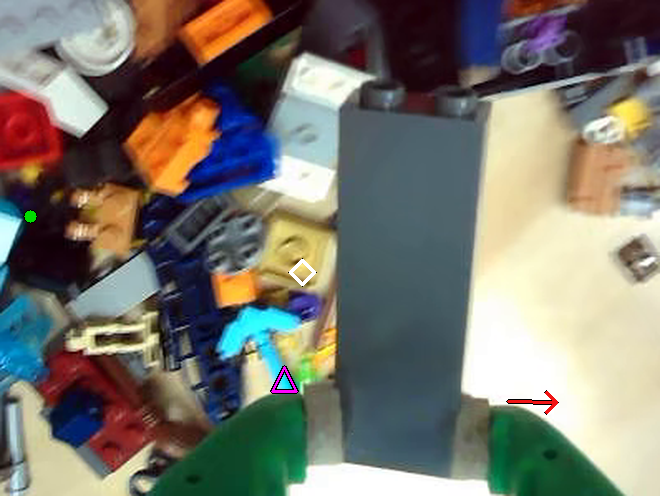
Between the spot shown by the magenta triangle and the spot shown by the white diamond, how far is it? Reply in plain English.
4 cm
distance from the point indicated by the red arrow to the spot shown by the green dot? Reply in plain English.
22 cm
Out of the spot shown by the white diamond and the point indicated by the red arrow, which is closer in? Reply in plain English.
The spot shown by the white diamond is nearer.
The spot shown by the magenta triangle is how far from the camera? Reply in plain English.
Maybe 22 cm.
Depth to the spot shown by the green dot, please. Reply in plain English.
About 19 cm from the camera.
